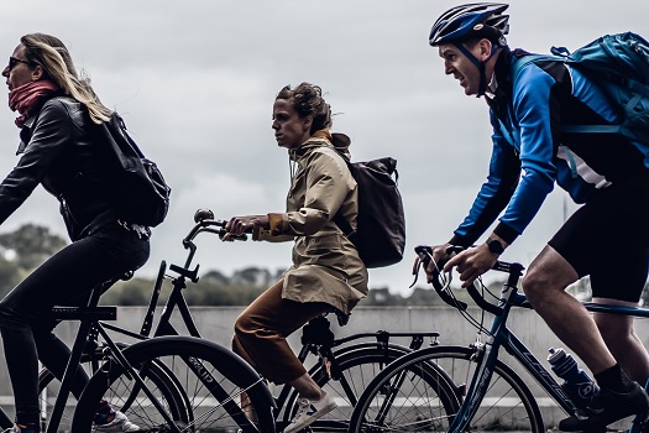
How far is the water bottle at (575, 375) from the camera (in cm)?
581.2
